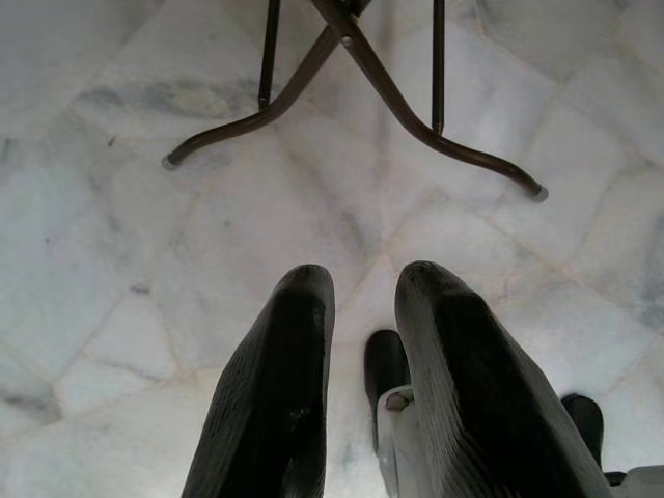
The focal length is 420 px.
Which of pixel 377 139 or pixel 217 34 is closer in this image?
pixel 377 139

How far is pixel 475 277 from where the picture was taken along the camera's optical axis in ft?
2.204

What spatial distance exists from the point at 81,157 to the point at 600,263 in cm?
91.8

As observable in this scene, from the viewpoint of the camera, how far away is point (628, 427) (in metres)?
0.619

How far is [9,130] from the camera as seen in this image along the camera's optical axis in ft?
2.649

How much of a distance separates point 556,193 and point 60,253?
844mm

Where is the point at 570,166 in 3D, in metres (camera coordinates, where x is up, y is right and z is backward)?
(0.141, 0.398, -0.706)

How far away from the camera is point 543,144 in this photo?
0.717 metres

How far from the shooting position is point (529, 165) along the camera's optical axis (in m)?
0.708

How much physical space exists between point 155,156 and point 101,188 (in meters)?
0.110

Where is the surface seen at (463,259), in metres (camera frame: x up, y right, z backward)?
(-0.017, 0.207, -0.678)

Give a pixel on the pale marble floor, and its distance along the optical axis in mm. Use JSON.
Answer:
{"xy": [125, 208], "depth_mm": 726}

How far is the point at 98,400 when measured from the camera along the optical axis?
657 millimetres

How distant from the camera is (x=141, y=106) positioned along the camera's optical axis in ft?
2.595

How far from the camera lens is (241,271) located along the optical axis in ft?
2.272

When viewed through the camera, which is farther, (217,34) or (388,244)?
(217,34)

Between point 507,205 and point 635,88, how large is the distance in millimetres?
355
